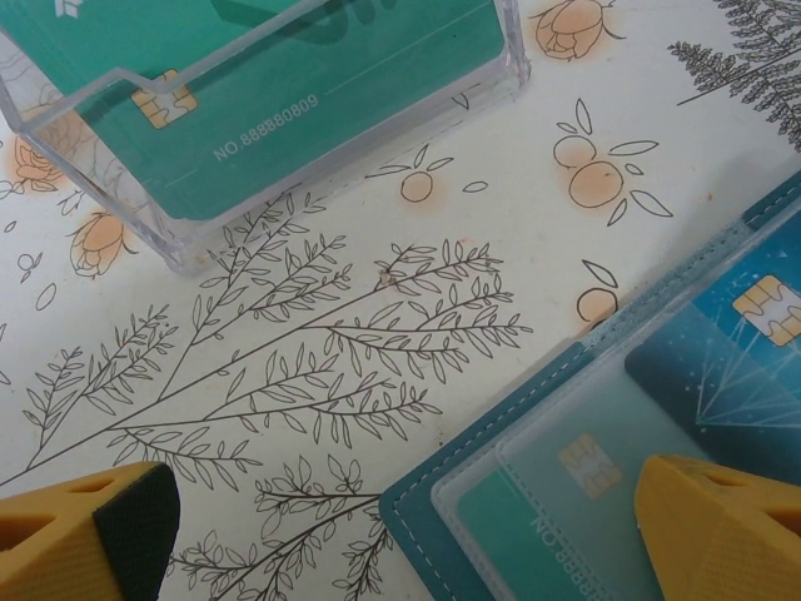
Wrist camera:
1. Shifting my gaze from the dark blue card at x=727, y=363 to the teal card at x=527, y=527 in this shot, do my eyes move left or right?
Left.
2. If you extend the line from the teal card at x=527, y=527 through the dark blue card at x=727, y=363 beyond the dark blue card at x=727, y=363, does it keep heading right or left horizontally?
Right.
